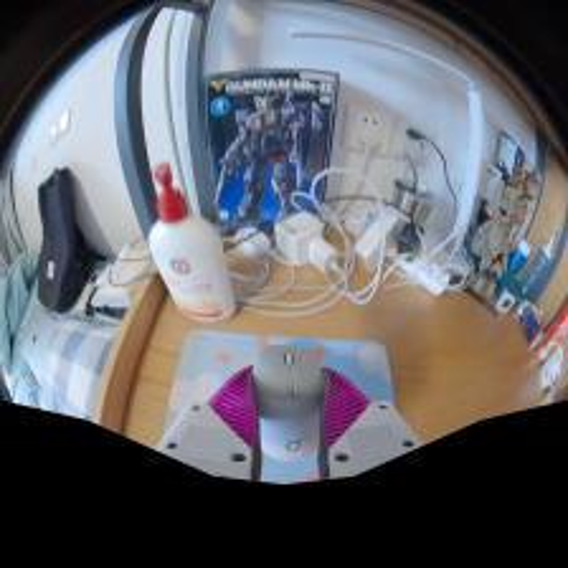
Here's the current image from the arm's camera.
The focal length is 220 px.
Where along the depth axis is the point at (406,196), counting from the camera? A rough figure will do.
0.31 metres.
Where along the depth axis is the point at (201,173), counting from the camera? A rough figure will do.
0.34 metres.
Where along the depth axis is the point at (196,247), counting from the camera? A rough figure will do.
0.19 metres.
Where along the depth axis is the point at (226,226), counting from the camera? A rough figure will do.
0.40 metres.
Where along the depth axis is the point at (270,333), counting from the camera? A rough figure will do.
0.28 metres.
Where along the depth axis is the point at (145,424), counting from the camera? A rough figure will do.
0.18 metres.
